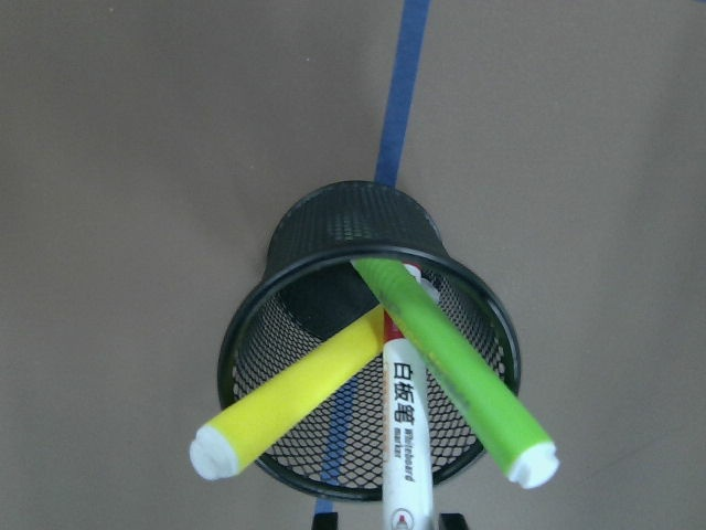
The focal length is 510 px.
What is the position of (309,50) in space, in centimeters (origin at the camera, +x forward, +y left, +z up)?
(20.7, 1.8, 8.8)

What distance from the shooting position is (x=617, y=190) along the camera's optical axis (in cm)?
23.2

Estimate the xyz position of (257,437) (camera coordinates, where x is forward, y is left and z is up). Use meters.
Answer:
(0.141, 0.026, -0.047)

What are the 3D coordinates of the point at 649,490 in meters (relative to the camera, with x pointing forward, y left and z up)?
(0.298, -0.173, -0.131)

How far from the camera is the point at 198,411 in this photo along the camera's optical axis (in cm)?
26.8

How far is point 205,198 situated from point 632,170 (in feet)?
0.63

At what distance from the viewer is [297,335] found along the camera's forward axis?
244mm

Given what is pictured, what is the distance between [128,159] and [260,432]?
14.0 cm

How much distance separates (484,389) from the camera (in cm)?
14.5

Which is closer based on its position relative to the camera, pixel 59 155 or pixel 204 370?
pixel 59 155

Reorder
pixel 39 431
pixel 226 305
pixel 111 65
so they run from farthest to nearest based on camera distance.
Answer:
pixel 39 431
pixel 226 305
pixel 111 65

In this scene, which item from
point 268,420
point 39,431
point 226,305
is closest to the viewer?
point 268,420

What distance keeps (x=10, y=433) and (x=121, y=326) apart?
0.307ft

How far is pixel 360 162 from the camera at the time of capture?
0.22 m

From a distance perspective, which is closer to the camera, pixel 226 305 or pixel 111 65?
pixel 111 65

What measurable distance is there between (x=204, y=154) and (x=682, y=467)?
1.018 feet

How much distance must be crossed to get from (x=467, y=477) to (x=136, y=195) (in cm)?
22.9

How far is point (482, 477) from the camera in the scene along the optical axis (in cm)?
29.1

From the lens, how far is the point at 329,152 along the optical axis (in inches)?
8.73

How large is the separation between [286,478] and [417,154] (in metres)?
0.14

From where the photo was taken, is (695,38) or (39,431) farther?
(39,431)

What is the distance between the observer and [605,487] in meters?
0.30

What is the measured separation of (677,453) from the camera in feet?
0.95
